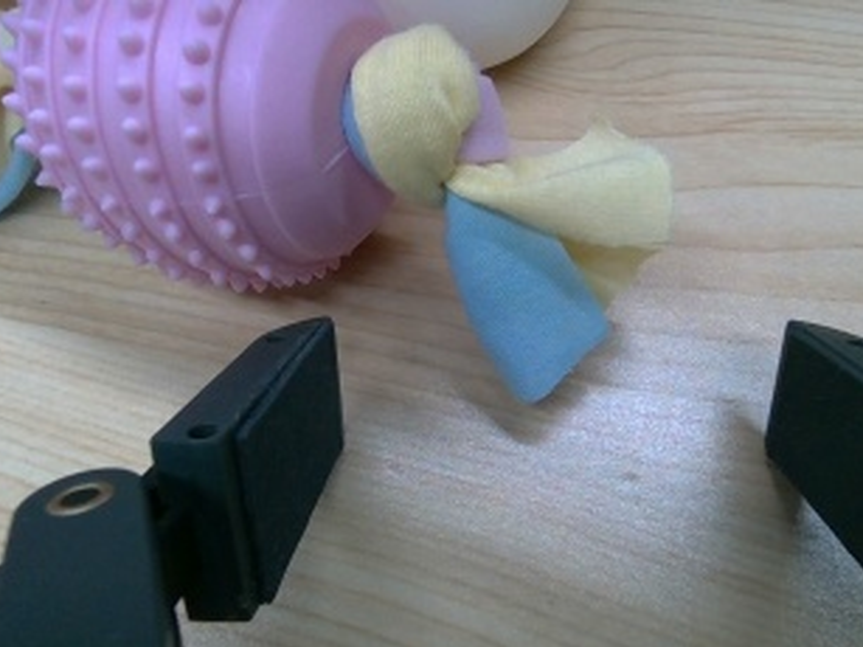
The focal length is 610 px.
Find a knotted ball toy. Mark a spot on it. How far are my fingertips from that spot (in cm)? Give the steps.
Where the fingertips would meet: pixel (552, 384), depth ≈ 11.2 cm
Knotted ball toy: pixel (240, 119), depth ≈ 7.5 cm
Ahead = object depth - fingertip depth = 7.5 - 11.2 = -3.7 cm
Right of the fingertips ≈ -4.2 cm
Down from the fingertips ≈ -3.6 cm
Straight-line distance = √(ahead² + right² + down²) = √((-3.7)² + (-4.2)² + (-3.6)²) = 6.7 cm
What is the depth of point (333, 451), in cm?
9.8
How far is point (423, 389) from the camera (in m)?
0.107
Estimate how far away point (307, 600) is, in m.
0.090
